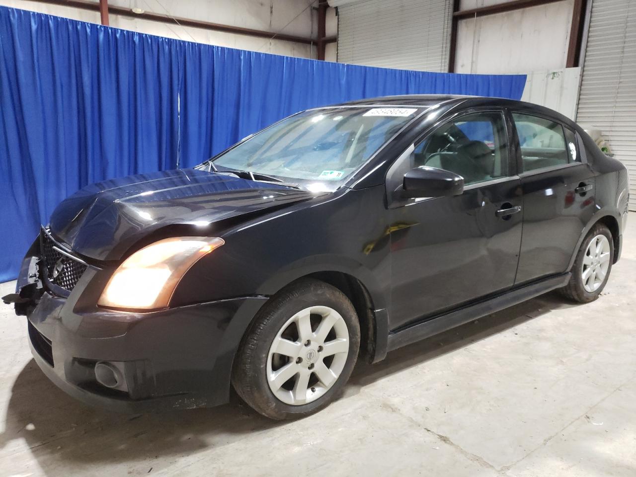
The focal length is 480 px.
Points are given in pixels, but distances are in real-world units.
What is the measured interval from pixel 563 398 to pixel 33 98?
13.7 ft

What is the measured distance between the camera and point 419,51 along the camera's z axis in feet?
36.8

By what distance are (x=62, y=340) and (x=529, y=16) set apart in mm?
10285

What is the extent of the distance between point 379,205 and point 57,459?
1582 mm

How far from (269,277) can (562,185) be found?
2.04m

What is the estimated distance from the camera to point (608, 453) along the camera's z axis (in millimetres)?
1870

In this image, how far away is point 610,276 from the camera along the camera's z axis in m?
4.14

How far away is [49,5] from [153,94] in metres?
6.32

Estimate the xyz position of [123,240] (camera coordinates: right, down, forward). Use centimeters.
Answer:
(-68, 1, 169)

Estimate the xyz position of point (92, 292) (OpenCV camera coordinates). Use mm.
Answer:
(-772, 186, 1646)

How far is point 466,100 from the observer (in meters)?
2.49

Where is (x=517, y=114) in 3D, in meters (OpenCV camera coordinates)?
(1.14, -0.71, 2.75)

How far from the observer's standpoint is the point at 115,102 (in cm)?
434

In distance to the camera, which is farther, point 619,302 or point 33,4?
point 33,4

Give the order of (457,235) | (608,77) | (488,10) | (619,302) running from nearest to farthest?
(457,235) < (619,302) < (608,77) < (488,10)

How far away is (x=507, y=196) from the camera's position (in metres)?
2.54

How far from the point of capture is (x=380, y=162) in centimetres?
210

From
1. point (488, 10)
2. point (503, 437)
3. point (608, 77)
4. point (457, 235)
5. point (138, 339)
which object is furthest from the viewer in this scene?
point (488, 10)

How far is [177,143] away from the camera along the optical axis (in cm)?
493

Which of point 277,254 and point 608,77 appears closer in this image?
point 277,254

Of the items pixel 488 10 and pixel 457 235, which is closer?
pixel 457 235

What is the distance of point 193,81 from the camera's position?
16.1ft

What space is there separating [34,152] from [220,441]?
3.13 meters
